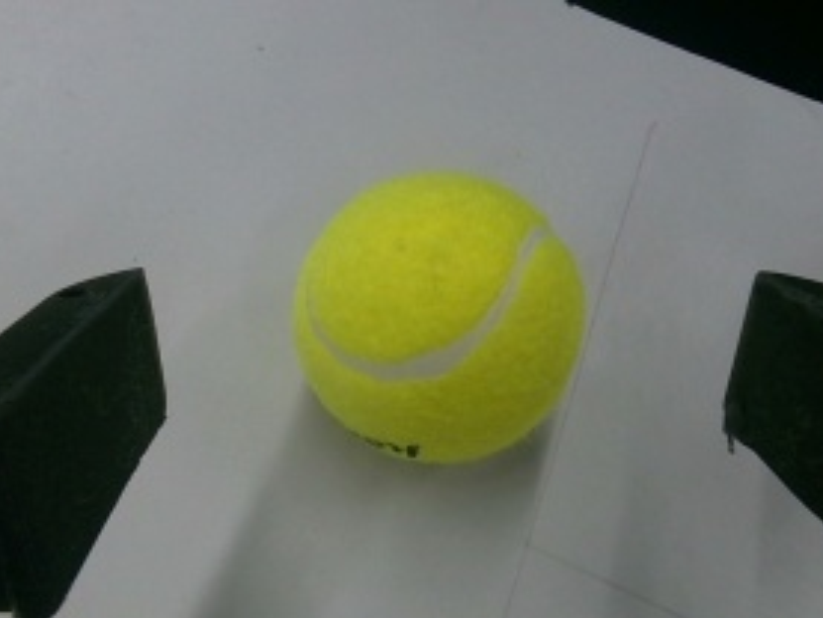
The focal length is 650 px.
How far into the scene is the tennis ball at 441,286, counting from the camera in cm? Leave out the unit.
12.1

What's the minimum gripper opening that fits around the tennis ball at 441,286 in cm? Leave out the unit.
6.1

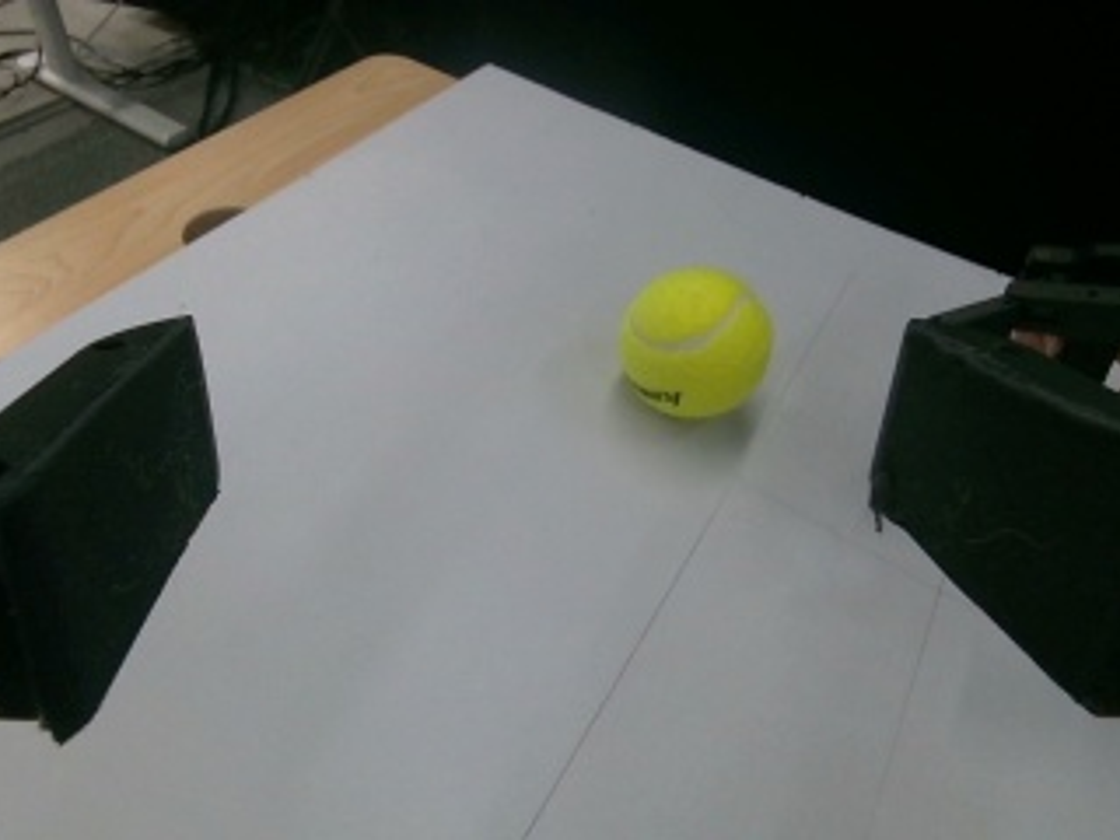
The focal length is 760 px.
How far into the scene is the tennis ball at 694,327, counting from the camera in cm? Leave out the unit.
31.1

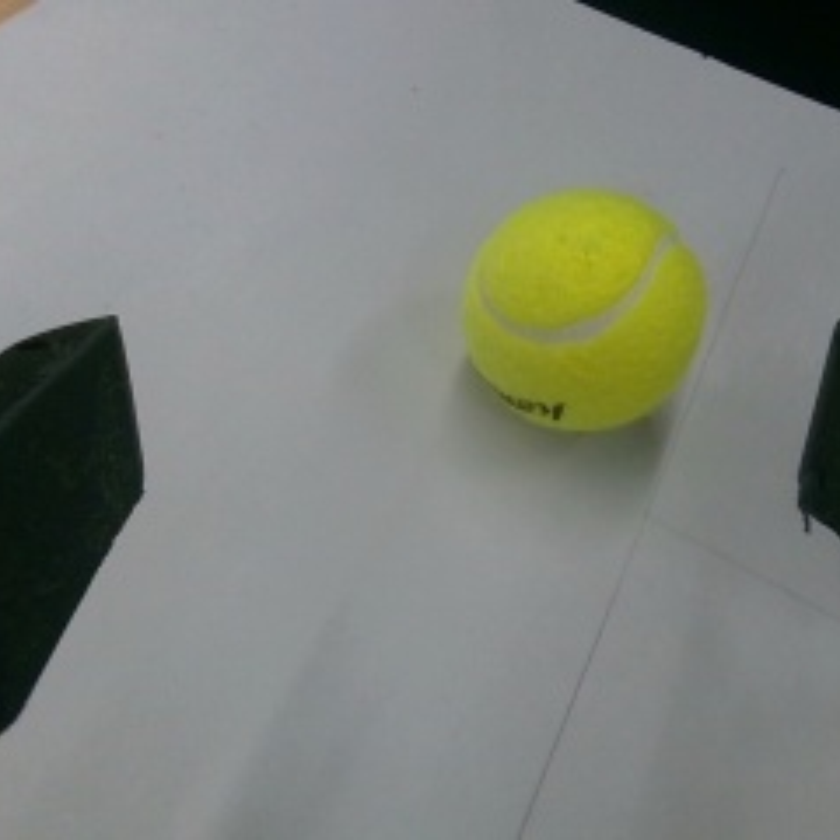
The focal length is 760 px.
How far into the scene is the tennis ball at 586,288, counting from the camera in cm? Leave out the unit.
18.4

